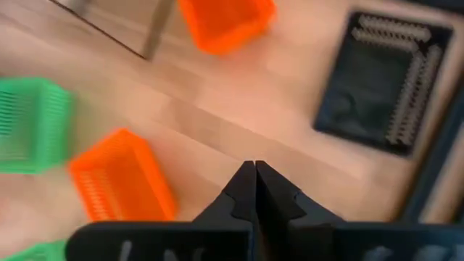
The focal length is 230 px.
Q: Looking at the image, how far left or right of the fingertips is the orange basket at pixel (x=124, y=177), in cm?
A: In the left-right direction, the orange basket at pixel (x=124, y=177) is displaced from the claw by 18.8 cm left.
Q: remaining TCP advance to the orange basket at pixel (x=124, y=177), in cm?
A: In the pointing direction, the distance still to close between the jaws and the orange basket at pixel (x=124, y=177) is 23.4 cm.
